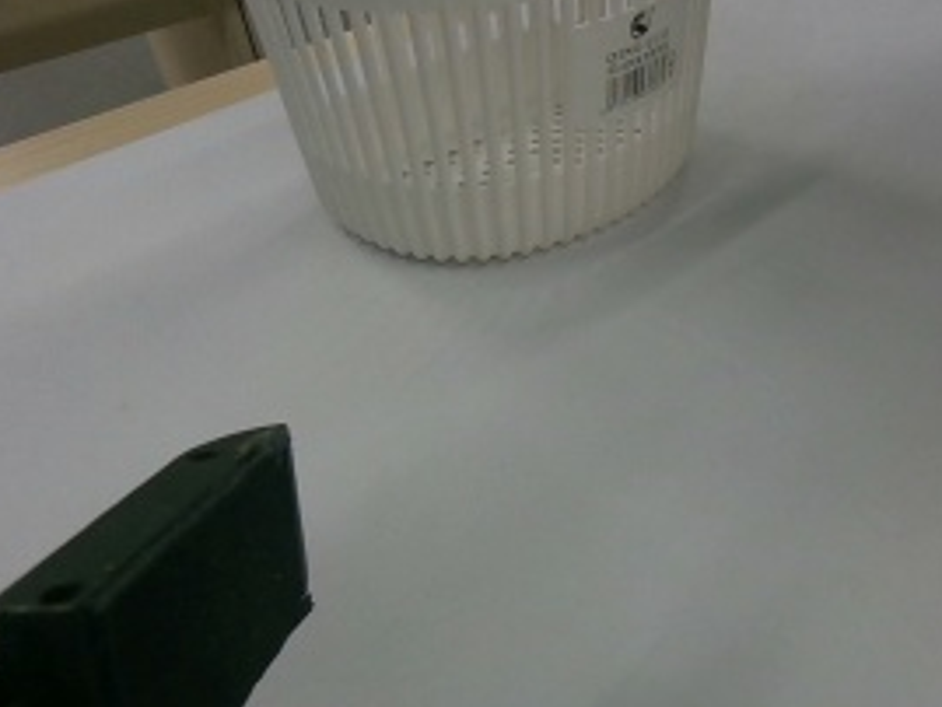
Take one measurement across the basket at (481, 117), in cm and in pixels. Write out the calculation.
Actual size ≈ 13.6 cm
Opposite edges: (292, 122), (695, 122)
Size in the image = 695 - 292 = 403 px
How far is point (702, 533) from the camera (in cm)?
18.4
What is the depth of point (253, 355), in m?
0.235
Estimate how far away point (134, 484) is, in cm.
20.0
